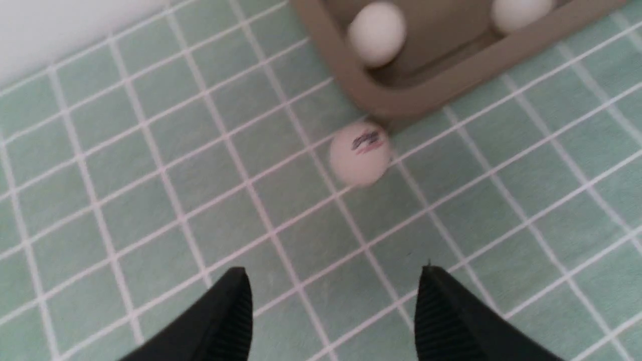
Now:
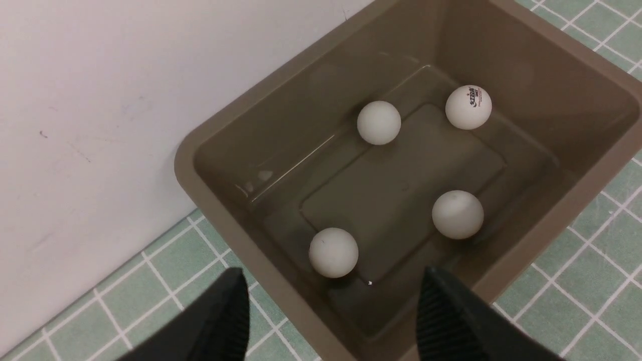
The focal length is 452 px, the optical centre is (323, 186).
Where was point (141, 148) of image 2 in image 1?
out of view
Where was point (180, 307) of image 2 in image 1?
[194, 62]
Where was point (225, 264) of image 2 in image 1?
[249, 30]
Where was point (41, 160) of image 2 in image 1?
out of view
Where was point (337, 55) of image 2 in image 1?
out of view
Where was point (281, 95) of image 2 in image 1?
out of view
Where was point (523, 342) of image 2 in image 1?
on the gripper
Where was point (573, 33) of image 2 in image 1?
out of view
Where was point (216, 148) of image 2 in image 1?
out of view
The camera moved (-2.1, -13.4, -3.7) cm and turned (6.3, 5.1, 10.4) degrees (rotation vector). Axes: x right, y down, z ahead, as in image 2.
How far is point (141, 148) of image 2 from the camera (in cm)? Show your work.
Same point in image 1: out of view, so can't triangulate
Estimated depth ≈ 31.2 cm
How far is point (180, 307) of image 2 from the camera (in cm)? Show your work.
Same point in image 1: (194, 62)
Lens distortion: small
Without the rotation = (194, 62) rotated by (-6.3, -5.1, -10.4) degrees = (136, 140)
Parallax in y = 140 − 307 = -167 px
Pixels from centre = 140 − 186 = -46 px
Depth = (focal length × move down − pixels from centre × move ahead) / parallax = (452 × (-13.4) − (-46) × (-3.7)) / (-167) = (-6056.8 − 170.2) / (-167) = -6227 / (-167) = 37.3 cm
